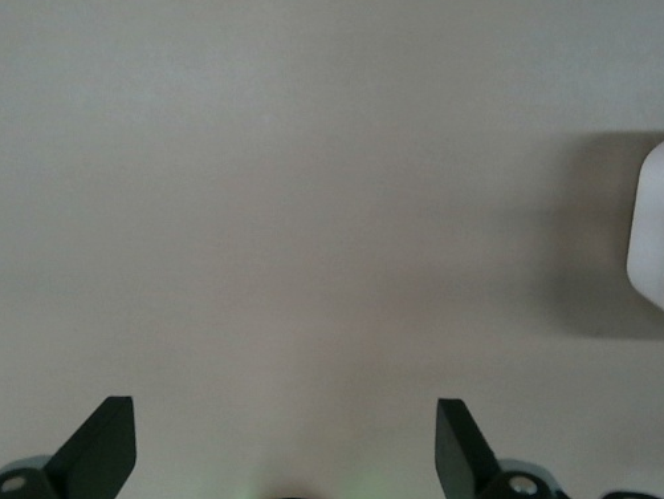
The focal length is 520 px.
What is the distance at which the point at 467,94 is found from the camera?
601 mm

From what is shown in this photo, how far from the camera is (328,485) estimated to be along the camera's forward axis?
2.375ft

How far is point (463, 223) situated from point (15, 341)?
0.616 m

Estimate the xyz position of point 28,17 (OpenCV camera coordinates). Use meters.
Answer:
(-0.364, -0.277, 0.591)

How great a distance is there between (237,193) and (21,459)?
1.668 ft

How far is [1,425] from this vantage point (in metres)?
0.717

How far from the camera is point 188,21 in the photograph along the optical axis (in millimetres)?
588

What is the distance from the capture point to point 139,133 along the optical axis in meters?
0.619

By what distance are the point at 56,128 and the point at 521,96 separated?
1.855ft

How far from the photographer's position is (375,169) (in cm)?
62.3

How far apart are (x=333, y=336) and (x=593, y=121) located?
0.409 metres

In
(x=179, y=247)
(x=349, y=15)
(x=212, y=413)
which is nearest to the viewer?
(x=349, y=15)

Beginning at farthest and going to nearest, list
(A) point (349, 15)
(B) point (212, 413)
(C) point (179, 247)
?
1. (B) point (212, 413)
2. (C) point (179, 247)
3. (A) point (349, 15)

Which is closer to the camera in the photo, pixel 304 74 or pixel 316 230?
pixel 304 74

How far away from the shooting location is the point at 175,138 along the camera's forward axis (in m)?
0.620

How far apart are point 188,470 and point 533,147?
62.8 cm

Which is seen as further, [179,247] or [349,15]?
[179,247]

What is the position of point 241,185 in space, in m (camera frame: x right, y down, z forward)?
(-0.112, -0.080, 0.631)

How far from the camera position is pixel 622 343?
0.666 metres

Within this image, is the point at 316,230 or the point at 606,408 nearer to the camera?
the point at 316,230

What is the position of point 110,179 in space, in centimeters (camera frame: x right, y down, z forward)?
(-27.8, -8.8, 63.3)

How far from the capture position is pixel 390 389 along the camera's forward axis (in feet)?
2.259

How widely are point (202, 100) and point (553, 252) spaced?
469 millimetres
